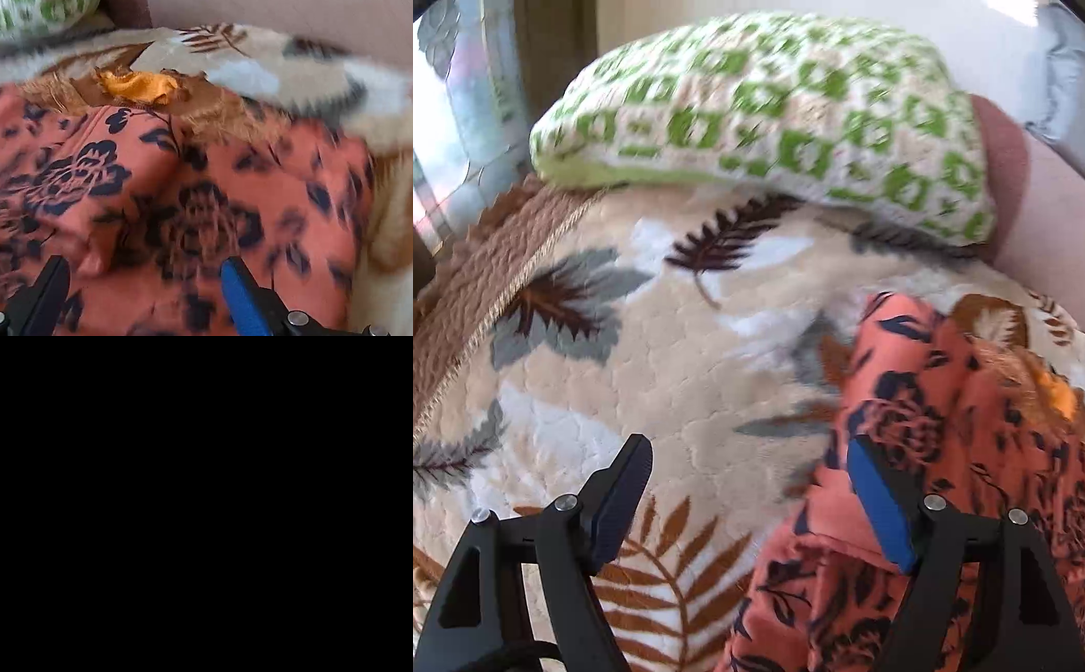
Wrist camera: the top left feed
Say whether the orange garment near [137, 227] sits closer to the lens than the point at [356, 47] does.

Yes.

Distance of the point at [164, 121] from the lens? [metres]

0.214 m.

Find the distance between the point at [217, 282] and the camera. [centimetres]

16.3 cm.

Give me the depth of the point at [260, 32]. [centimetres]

39.2 cm.

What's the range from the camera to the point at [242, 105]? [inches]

10.5 in.

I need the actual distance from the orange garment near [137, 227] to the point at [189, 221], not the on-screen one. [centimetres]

3.3 cm.

